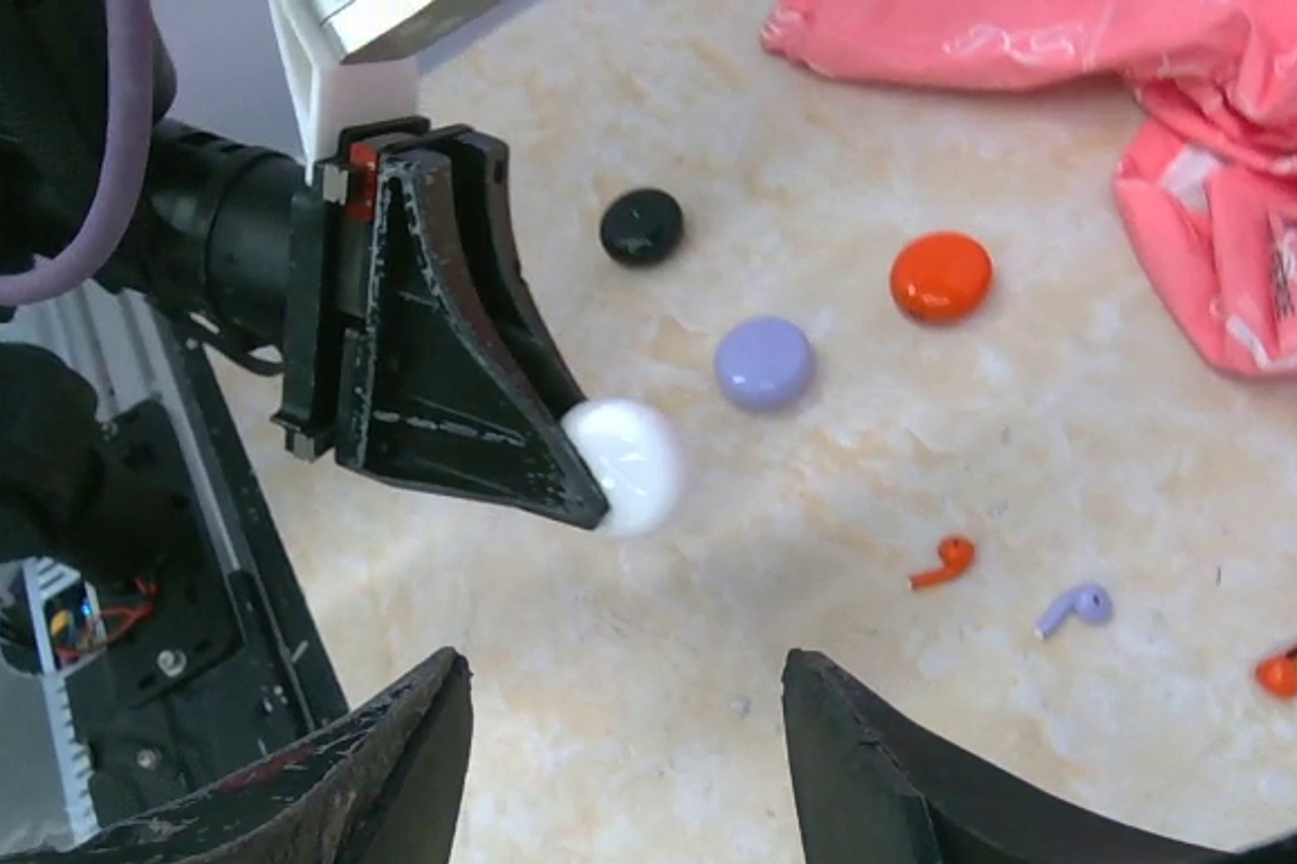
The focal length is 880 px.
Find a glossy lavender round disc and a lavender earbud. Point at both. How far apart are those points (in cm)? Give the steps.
Glossy lavender round disc: at (761, 357), depth ≈ 43.4 cm
Lavender earbud: at (1087, 600), depth ≈ 36.1 cm
Difference in the image plane ≈ 17.1 cm
Depth difference = 43.4 − 36.1 = 7.3 cm
Total distance = √(difference in the image plane² + depth difference²) = √(17.1² + 7.3²) = 18.6 cm
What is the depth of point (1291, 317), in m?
0.358
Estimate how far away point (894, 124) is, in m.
0.500
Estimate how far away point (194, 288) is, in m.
0.268
